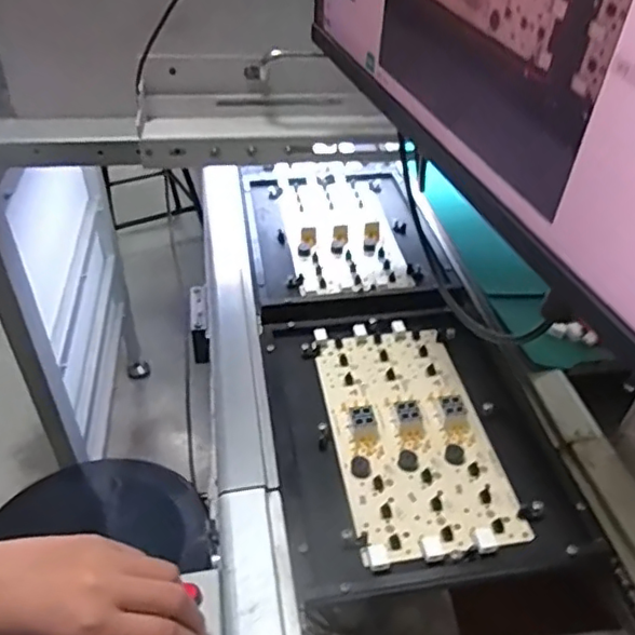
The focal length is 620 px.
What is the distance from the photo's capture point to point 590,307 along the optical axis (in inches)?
16.00

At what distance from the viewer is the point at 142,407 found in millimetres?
1628

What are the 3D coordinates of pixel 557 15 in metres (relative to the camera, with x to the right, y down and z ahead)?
(0.122, -0.152, 0.327)

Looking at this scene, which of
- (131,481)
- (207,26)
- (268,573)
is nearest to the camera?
(268,573)

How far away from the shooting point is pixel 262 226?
2.781 feet

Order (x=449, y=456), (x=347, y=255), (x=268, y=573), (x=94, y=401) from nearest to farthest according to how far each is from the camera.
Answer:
(x=268, y=573) → (x=449, y=456) → (x=347, y=255) → (x=94, y=401)

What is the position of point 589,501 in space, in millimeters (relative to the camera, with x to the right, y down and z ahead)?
(214, 145, 471)

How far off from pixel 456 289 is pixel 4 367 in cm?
151.4

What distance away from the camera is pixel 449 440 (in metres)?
0.533

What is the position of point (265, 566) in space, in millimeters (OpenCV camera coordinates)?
(-38, 180, 436)

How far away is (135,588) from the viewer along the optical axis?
0.340 metres

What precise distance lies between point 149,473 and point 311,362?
40.1cm

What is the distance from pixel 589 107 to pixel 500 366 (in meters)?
0.322

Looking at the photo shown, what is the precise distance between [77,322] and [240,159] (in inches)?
21.19

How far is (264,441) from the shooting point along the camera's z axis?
0.530 meters

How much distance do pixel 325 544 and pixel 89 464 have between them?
584mm

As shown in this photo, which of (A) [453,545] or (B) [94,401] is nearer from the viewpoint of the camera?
(A) [453,545]

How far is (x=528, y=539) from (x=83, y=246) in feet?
3.298

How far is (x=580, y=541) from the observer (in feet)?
1.449

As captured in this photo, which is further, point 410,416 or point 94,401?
point 94,401

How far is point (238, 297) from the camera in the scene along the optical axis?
2.249 feet

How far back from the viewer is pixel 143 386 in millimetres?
1686

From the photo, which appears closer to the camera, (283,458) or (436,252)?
(283,458)
